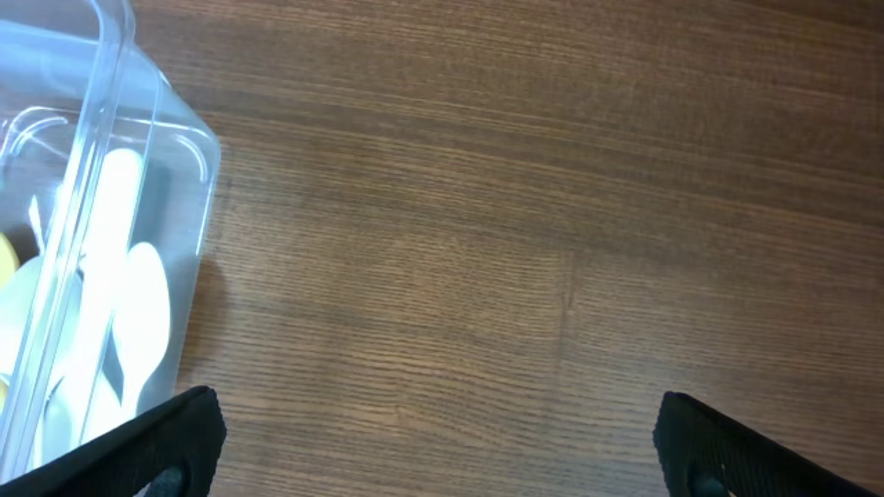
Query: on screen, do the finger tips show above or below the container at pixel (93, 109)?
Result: below
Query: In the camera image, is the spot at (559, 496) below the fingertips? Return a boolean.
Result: true
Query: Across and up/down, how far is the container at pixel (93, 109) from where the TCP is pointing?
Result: 102 mm left / 54 mm up
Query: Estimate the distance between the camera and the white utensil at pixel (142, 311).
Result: 198 mm
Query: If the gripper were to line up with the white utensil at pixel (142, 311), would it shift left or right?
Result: left
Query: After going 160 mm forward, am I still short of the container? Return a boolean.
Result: false
